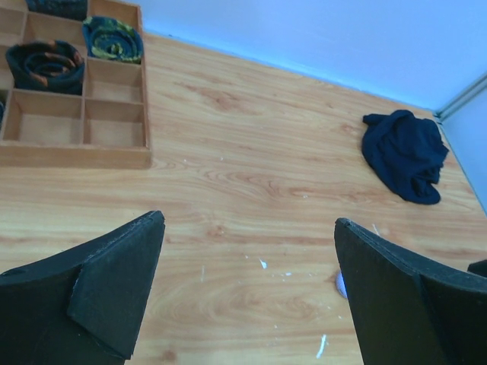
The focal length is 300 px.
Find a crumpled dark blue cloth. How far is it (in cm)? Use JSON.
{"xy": [405, 154], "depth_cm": 61.8}
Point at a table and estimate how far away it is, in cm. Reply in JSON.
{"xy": [249, 218], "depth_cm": 47.6}
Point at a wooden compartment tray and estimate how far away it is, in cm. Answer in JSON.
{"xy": [76, 156], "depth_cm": 39.1}
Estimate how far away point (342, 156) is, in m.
0.638
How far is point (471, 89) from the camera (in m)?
0.864
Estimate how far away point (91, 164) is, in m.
0.413
